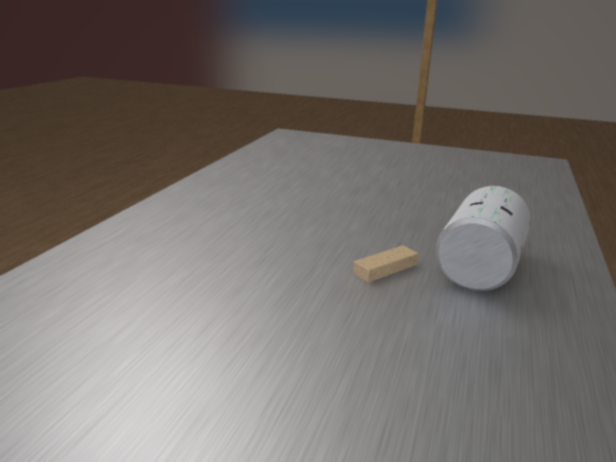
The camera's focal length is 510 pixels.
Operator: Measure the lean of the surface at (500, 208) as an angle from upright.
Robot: 74 deg.
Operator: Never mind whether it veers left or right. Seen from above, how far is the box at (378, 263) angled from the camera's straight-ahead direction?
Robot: 54 deg.
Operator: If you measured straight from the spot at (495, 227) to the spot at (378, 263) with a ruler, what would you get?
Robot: 11.4 centimetres.
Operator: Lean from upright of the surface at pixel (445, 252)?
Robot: 0 deg.
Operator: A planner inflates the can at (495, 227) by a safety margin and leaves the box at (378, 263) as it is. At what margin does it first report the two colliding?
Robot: 2.6 centimetres.
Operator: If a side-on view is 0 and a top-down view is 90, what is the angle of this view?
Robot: 24 deg.
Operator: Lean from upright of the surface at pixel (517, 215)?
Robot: 46 deg.
